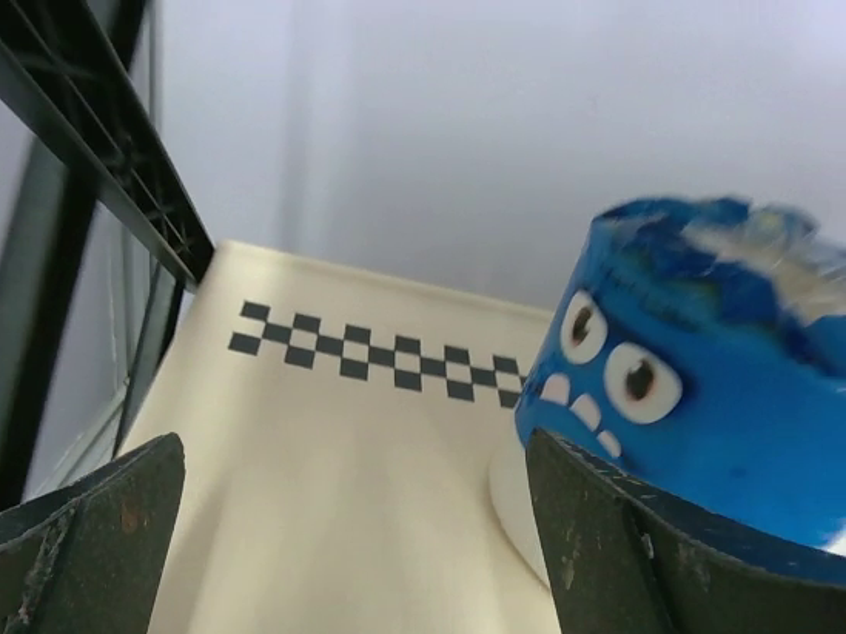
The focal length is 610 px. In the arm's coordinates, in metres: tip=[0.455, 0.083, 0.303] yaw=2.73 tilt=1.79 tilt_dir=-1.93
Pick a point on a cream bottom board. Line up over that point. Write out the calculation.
Cream bottom board: pixel (347, 594)
Going straight down, the gripper lands at: (317, 578)
Offset right in the picture ≈ 0.009 m
Offset up in the picture ≈ -0.004 m
Picture right, in the arm's axes = (cos(yaw), sin(yaw)) = (cos(2.73), sin(2.73)) = (-0.916, 0.400)
Picture up, in the arm's axes = (-sin(yaw), cos(yaw)) = (-0.400, -0.916)
Move = offset right * picture right + offset up * picture up = 0.009 * (-0.916, 0.400) + (-0.004) * (-0.400, -0.916) = (-0.007, 0.007) m
Goal = tip + move = (0.455, 0.083) + (-0.007, 0.007) = (0.448, 0.090) m
Distance to move = sqrt((-0.007)^2 + 0.007^2) = 0.010 m
Lined up to begin with (within 0.02 m)? 0.010 < 0.02, so yes
